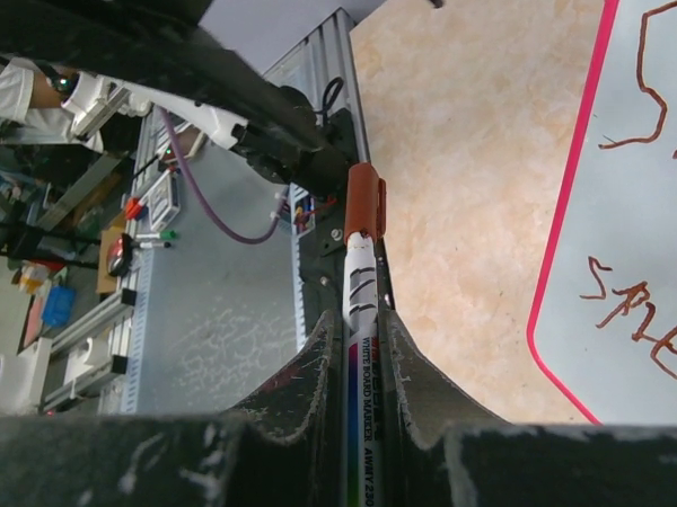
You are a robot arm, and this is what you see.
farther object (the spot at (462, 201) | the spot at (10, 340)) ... the spot at (10, 340)
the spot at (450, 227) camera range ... 46.2 cm
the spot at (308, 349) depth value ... 10.8 cm
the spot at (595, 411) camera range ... 29.3 cm
